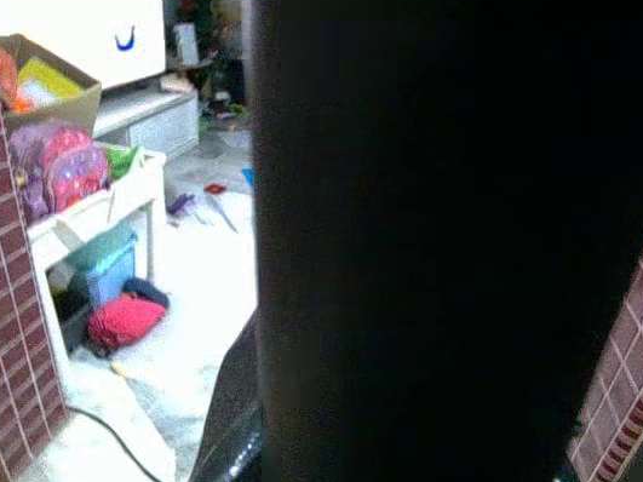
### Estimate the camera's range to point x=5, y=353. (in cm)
79.6

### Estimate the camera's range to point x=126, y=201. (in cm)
110.2

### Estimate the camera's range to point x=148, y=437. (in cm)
97.5

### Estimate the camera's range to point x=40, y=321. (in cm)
86.2

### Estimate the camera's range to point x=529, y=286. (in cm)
5.8

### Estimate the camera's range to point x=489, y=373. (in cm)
6.1

